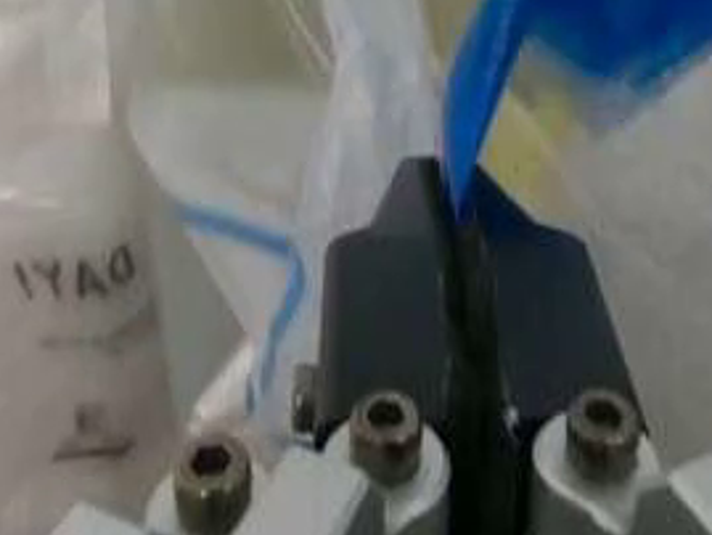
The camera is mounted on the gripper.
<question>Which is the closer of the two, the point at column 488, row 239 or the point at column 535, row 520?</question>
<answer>the point at column 535, row 520</answer>
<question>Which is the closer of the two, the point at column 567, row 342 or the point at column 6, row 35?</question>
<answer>the point at column 567, row 342</answer>
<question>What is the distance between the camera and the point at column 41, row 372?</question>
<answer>37.3 cm</answer>
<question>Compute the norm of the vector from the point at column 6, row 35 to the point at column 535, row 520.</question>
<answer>29.2 cm</answer>
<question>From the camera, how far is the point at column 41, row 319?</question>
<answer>36.4 cm</answer>
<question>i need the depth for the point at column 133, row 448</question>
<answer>40.8 cm</answer>
